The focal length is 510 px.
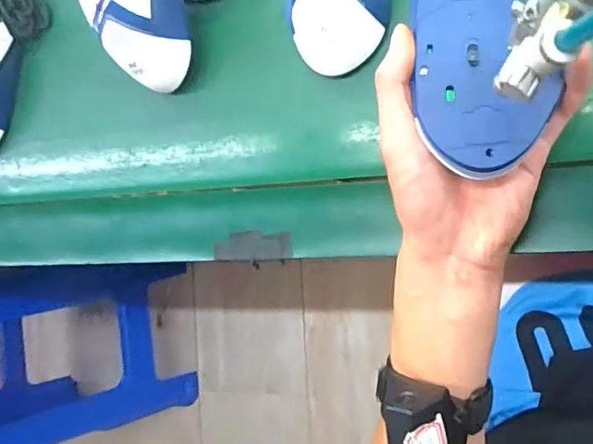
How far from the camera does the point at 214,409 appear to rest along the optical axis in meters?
1.426

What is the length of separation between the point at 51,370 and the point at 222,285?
65.8 cm

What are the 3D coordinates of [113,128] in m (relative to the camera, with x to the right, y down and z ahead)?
(-0.148, -0.078, 0.466)

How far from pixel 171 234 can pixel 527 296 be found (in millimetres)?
317

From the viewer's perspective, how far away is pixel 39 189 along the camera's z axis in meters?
0.495

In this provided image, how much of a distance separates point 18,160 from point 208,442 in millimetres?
1129

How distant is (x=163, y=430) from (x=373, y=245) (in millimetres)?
1308

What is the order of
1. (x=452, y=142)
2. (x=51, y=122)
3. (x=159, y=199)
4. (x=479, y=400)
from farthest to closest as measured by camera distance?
(x=51, y=122), (x=159, y=199), (x=479, y=400), (x=452, y=142)

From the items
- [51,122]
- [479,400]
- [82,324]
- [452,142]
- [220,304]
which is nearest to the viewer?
[452,142]

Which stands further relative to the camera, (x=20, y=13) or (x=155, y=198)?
(x=20, y=13)

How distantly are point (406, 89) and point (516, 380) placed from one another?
1.054ft

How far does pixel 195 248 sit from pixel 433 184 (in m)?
0.213

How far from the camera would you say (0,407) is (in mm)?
1590

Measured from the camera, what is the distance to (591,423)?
0.374m

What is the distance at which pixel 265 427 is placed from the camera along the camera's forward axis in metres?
1.367

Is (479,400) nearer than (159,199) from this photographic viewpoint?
Yes

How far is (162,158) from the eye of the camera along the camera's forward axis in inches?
17.27

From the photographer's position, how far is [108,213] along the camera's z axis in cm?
45.7

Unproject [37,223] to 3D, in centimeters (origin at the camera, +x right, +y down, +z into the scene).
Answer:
(-21.9, 0.1, 50.3)

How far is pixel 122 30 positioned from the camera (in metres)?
0.387

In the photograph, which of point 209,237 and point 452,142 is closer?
point 452,142

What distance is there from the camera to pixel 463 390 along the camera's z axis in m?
0.291

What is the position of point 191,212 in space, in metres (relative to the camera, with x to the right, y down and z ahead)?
(-0.077, -0.007, 0.421)
